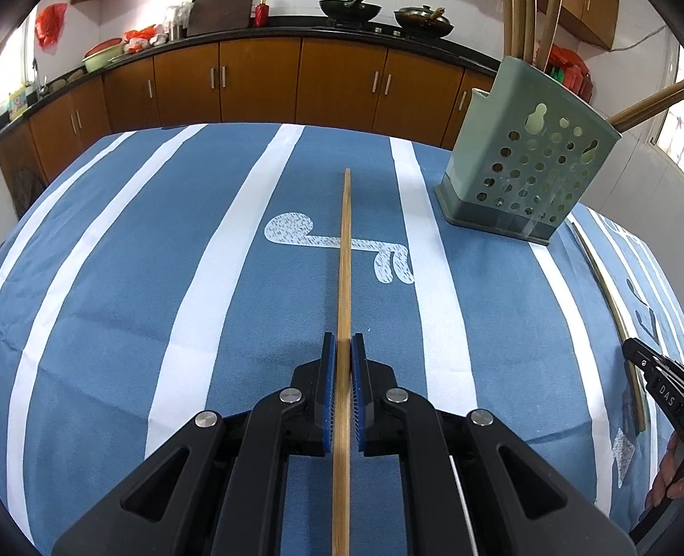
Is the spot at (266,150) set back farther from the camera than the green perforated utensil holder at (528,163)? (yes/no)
Yes.

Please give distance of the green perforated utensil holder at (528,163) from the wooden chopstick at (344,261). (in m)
Roughly 0.156 metres.

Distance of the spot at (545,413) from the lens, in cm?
Roughly 11.3 centimetres.

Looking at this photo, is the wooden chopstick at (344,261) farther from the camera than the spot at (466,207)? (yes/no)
No.

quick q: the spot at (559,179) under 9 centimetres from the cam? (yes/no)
No.

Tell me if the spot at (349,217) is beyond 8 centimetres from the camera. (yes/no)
Yes.

